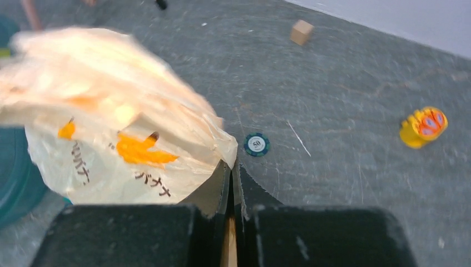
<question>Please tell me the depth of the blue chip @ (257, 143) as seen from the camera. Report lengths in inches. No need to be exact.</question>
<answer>15</answer>
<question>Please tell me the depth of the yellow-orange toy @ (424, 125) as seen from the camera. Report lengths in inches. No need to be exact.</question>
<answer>14</answer>
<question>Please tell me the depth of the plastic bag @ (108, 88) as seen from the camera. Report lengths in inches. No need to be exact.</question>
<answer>6</answer>
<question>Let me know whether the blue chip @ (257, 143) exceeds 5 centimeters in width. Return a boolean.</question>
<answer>False</answer>
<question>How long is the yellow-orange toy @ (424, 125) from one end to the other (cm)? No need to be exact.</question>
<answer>7</answer>
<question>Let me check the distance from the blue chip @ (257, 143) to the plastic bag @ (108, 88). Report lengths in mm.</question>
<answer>262</answer>
